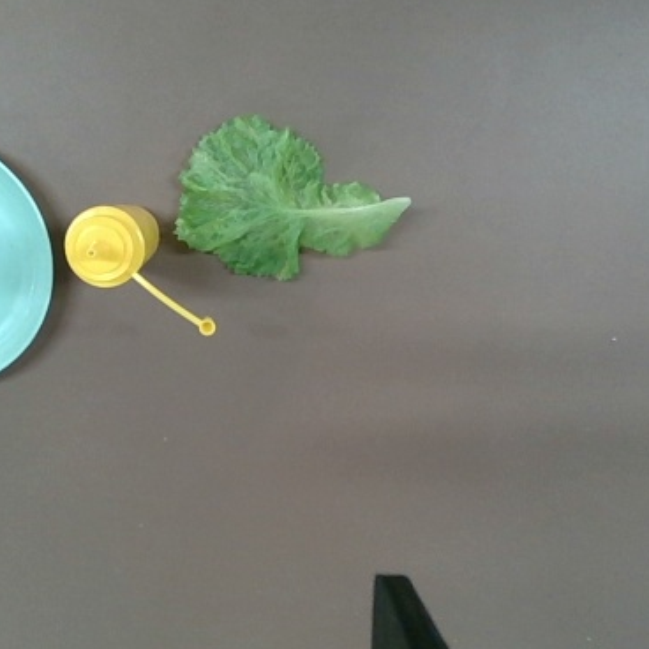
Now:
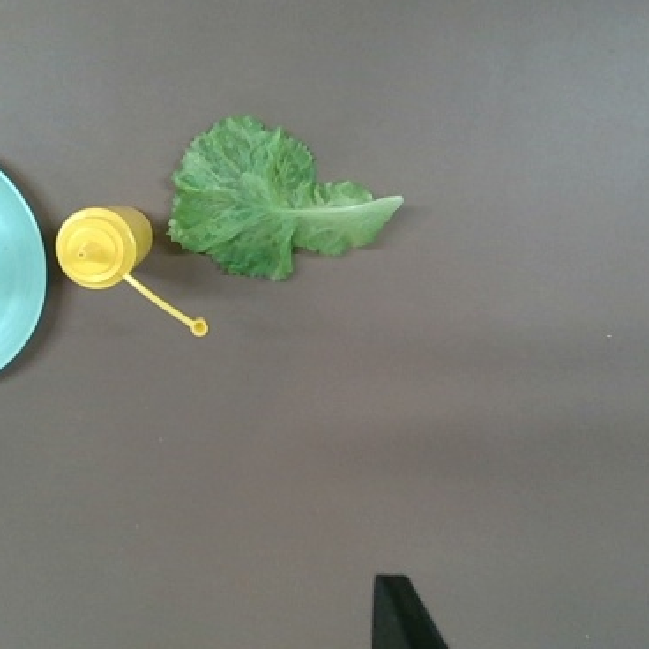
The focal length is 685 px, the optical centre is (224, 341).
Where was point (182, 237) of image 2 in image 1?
[189, 236]
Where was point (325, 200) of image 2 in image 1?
[332, 200]
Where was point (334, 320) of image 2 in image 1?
[339, 320]
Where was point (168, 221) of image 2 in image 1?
[175, 220]
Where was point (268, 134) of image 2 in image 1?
[276, 135]
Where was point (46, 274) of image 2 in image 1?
[53, 272]
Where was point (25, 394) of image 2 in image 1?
[30, 392]
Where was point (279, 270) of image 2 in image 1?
[286, 270]
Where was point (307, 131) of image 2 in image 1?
[315, 131]
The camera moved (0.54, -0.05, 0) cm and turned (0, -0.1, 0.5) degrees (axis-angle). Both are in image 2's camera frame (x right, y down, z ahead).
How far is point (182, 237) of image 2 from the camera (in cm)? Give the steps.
In image 1: (189, 236)
Lens distortion: small
With the camera's turn undone = (189, 236) rotated by (0, 0.1, -0.5) degrees = (189, 236)
Parallax in x = 189 − 182 = 7 px, too small to triangulate
Depth by eye ≈ 52.5 cm
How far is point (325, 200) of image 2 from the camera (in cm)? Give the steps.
In image 1: (332, 200)
Lens distortion: small
With the camera's turn undone = (332, 200) rotated by (0, 0.1, -0.5) degrees = (332, 199)
Parallax in x = 332 − 325 = 7 px, too small to triangulate
Depth by eye ≈ 52.2 cm
